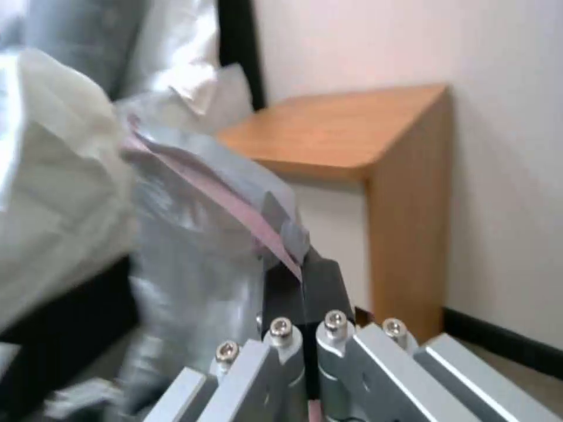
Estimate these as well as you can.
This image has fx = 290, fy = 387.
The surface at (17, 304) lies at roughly 42.1 cm from the camera.
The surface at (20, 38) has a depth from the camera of 64.3 cm.
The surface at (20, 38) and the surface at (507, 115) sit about 100.3 cm from each other.
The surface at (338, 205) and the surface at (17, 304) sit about 48.1 cm from each other.
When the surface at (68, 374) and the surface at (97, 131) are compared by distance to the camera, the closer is the surface at (97, 131).
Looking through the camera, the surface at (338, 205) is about 35.3 cm away.
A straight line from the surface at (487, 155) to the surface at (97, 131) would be 66.1 cm long.
